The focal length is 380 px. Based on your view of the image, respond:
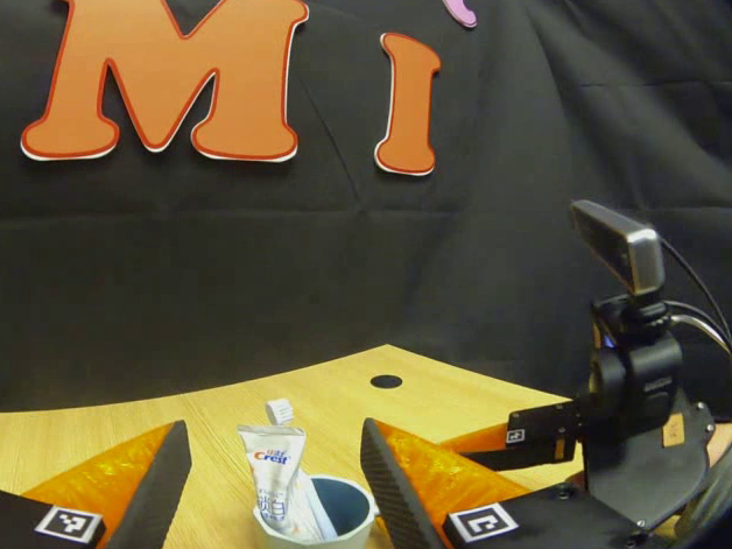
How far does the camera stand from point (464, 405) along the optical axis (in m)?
0.57

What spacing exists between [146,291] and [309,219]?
0.920ft

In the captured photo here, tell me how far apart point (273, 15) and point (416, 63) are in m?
0.33

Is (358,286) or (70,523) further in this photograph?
(358,286)

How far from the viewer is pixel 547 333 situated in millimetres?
779

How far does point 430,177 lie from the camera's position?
0.75 m

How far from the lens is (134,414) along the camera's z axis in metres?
0.42

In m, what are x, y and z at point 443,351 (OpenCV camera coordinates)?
(0.200, 0.214, 0.907)

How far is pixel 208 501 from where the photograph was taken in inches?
11.74

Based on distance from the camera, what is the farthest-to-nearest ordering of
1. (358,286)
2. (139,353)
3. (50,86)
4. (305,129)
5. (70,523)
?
(358,286)
(305,129)
(139,353)
(50,86)
(70,523)

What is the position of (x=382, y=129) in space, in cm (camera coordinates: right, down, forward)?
(4.2, -29.3, 63.2)

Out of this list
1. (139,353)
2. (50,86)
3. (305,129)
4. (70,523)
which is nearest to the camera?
(70,523)

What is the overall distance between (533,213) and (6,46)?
1.03m

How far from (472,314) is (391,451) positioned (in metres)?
0.83

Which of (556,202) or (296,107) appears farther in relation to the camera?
(556,202)

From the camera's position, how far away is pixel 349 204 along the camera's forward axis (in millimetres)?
620

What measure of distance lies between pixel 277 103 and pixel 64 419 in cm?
61.2

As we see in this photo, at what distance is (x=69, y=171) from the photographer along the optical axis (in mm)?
320

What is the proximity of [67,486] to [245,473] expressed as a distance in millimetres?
349

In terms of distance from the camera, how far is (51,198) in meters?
0.31

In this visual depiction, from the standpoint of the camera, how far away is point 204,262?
479 millimetres

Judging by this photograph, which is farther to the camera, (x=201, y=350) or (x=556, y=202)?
(x=556, y=202)

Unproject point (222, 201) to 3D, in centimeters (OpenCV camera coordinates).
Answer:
(-19.3, -11.5, 47.2)
